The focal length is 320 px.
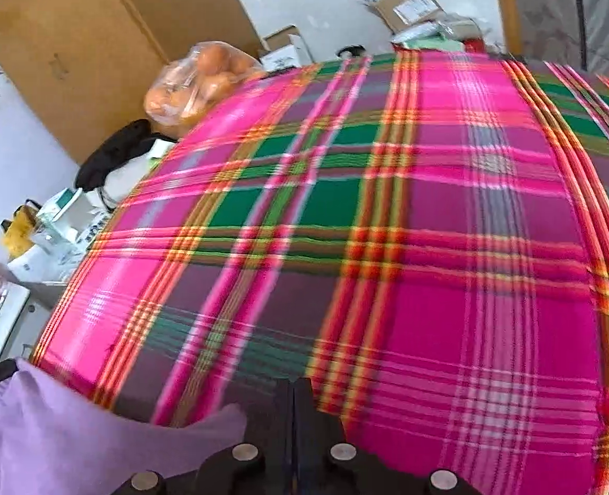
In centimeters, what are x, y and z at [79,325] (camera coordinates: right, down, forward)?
(-18.7, 5.7, 21.4)

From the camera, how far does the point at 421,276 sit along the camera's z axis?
0.451 ft

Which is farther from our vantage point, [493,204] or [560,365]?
[493,204]

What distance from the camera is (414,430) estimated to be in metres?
0.096

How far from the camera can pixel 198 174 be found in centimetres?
29.1

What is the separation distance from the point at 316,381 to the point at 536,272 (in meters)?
0.111

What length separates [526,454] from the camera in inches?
2.90

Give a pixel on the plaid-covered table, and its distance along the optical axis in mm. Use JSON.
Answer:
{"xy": [454, 261], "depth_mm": 137}

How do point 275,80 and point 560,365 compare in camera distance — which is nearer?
point 560,365

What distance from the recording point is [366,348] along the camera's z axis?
12.4 cm

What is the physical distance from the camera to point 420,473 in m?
0.085

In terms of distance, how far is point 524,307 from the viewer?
0.110 meters

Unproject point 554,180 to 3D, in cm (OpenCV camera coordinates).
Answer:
(14.8, -4.8, 14.7)

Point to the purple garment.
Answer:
[51, 439]

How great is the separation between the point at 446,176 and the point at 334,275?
9.3cm

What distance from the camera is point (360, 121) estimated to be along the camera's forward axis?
9.90 inches

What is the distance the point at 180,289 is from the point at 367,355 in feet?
0.411

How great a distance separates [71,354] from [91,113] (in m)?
1.127

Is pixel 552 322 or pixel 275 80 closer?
pixel 552 322
